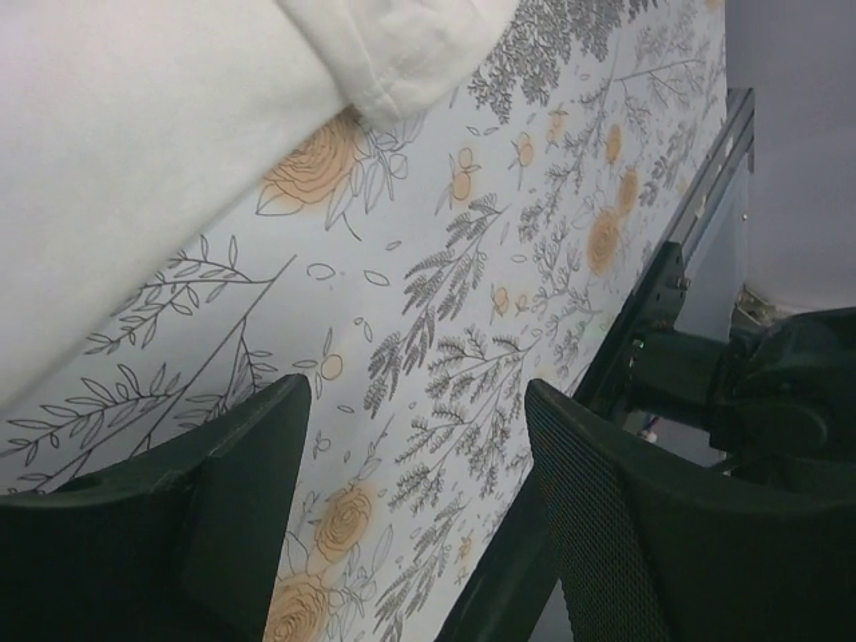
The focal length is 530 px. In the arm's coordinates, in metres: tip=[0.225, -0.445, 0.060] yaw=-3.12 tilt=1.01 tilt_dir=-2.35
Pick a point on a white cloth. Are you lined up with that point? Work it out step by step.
White cloth: at (129, 94)
Going straight down, the gripper lands at: (321, 359)
Error right in the picture ≈ -0.056 m
Error up in the picture ≈ 0.074 m
Picture right, in the arm's axes = (cos(yaw), sin(yaw)) = (cos(-3.12), sin(-3.12)) = (-1.000, -0.022)
Picture up, in the arm's axes = (-sin(yaw), cos(yaw)) = (0.022, -1.000)
Move = error right × picture right + error up × picture up = -0.056 × (-1.000, -0.022) + 0.074 × (0.022, -1.000) = (0.058, -0.073) m
New position = tip + move = (0.225, -0.445) + (0.058, -0.073) = (0.283, -0.518) m
Distance to move = √(0.058² + (-0.073)²) = 0.093 m
Lined up (within 0.02 m)? 0.093 ≥ 0.02, so no
